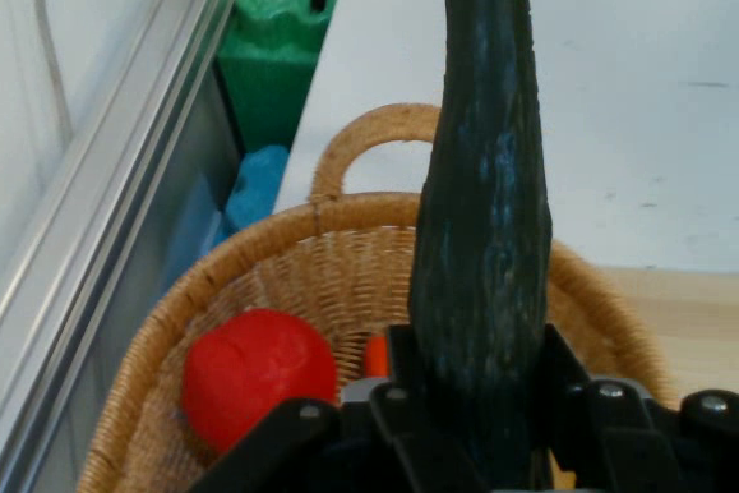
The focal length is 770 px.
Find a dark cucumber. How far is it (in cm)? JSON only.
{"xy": [485, 221], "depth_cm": 15.7}
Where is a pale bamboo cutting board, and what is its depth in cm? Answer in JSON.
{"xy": [689, 308], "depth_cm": 45.8}
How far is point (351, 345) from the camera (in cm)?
45.1
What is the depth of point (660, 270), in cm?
47.6
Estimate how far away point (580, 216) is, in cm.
51.5
